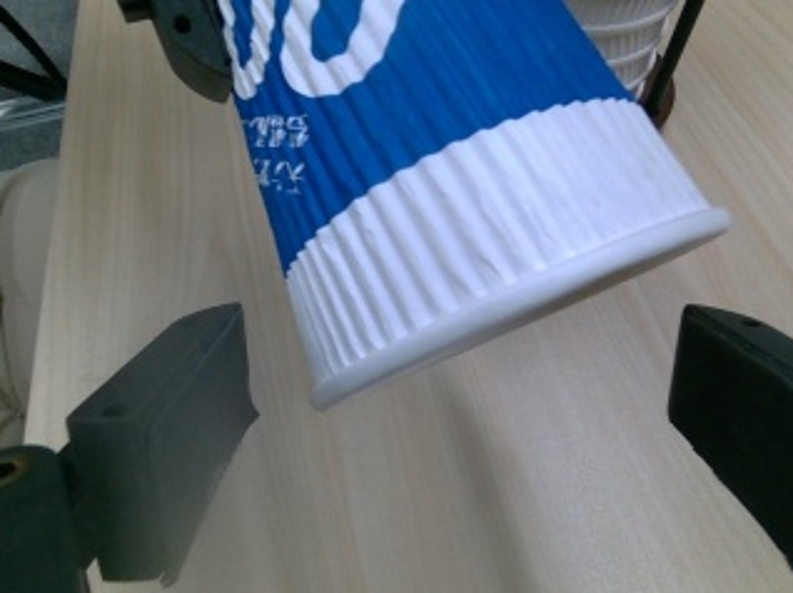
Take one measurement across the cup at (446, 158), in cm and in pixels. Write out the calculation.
Physical span ≈ 6.0 cm
Opposite edges: (264, 206), (638, 109)
Span in pixels = √((638 − 264)² + (206 − 109)²) = 386 px
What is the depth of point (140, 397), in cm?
6.2
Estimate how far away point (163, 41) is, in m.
0.10
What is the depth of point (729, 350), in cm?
7.8
